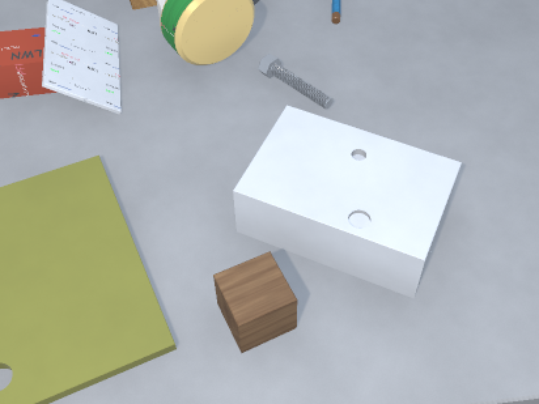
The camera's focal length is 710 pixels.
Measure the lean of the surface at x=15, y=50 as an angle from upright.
90 deg
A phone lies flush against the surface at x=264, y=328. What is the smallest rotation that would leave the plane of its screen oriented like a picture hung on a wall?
0 deg
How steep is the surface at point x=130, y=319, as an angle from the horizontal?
0 deg
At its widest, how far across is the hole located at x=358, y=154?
0.01 m
